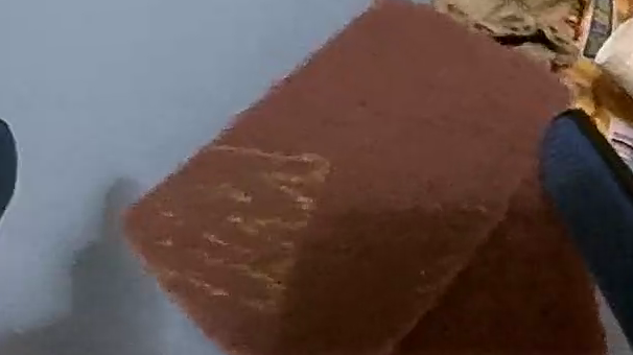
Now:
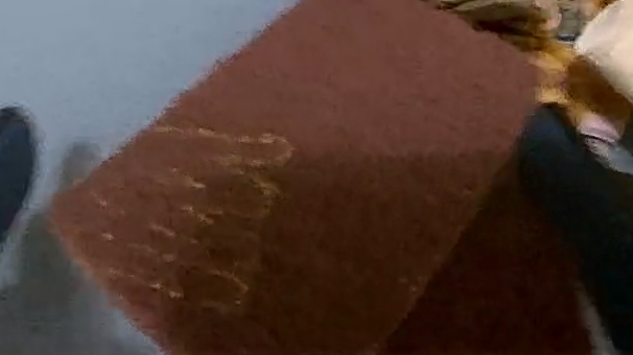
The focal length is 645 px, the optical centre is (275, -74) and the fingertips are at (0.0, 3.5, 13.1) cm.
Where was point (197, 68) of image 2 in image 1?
[254, 91]
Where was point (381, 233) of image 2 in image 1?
[404, 240]
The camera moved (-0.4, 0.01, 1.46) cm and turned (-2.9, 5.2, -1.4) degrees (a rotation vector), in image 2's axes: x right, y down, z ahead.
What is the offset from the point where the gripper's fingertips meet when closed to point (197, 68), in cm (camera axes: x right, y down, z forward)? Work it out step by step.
In image 1: (254, 91)
Lens distortion: small
Without the rotation = (254, 91) rotated by (2.9, -5.2, 1.4) degrees = (192, 56)
Parallax in y = 56 - 68 = -12 px
Pixels from centre = 56 - (-74) = 130 px
Depth = (focal length * move down - pixels from centre * move ahead) / parallax = (645 * 0.01 - 130 * 1.46) / (-12) = (6.45 - 189.8) / (-12) = -183.35 / (-12) = 15.3 cm
Right of the camera = (x - centre x) * depth / focal length = (197 - 275) * 15.3 / 645 = -1.9 cm
Down from the camera = (y - centre y) * depth / focal length = (68 - (-74)) * 15.3 / 645 = 3.4 cm
Offset = (right, down, depth) - fingertips = (-1.9, 3.4, 15.3) - (0.0, 3.5, 13.1) = (-1.9, -0.1, 2.2) cm
Between the fingers? no
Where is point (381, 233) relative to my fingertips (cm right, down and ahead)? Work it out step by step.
In image 1: (404, 240)
Lens distortion: too large to triangulate
Depth by eye ≈ 9.6 cm
Right of the camera ≈ 1.7 cm
Down from the camera ≈ 5.0 cm
Offset = (right, down, depth) - fingertips = (1.7, 5.0, 9.6) - (0.0, 3.5, 13.1) = (1.7, 1.5, -3.5) cm
Between the fingers? maybe
